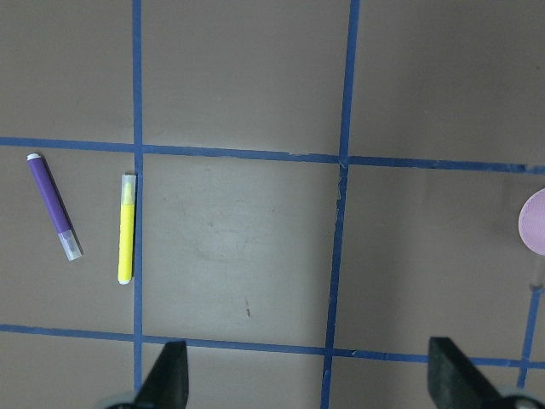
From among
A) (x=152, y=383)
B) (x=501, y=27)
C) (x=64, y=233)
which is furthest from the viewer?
(x=64, y=233)

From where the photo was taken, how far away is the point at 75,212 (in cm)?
48.0

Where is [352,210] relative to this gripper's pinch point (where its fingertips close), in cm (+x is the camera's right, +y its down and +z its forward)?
(8.0, -5.2, 30.5)

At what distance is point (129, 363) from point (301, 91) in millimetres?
402

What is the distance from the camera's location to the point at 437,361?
0.449 ft

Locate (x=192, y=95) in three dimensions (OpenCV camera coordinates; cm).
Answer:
(-9.5, -12.7, 45.2)

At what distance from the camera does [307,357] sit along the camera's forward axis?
1.629ft

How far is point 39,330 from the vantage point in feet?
1.666

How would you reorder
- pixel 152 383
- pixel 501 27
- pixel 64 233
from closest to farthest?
pixel 152 383, pixel 501 27, pixel 64 233

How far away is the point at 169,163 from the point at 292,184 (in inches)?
5.81

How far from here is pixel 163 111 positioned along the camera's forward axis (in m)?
0.456

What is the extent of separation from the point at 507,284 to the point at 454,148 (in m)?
0.176

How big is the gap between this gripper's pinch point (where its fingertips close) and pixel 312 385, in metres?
0.384

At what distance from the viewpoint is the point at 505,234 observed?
18.17 inches

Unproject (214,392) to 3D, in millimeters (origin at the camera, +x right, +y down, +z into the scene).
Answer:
(-78, 241, 510)

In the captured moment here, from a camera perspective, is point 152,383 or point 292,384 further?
point 292,384

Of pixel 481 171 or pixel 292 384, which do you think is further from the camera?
pixel 292 384

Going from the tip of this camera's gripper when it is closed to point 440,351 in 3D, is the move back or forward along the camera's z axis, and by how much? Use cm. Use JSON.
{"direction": "back", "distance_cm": 2.6}

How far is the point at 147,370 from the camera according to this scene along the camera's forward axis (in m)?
0.510

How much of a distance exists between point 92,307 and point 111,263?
0.064 m

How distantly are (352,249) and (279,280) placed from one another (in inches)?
3.80

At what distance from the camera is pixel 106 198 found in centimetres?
47.6

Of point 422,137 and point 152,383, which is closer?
point 152,383

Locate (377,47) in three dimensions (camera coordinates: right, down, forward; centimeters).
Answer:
(11.3, -17.5, 43.5)

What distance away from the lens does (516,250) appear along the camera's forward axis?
1.522 feet

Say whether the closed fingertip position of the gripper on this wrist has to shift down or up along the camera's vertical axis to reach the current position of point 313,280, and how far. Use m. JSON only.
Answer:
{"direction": "down", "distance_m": 0.033}

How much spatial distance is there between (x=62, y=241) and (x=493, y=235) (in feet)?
1.685
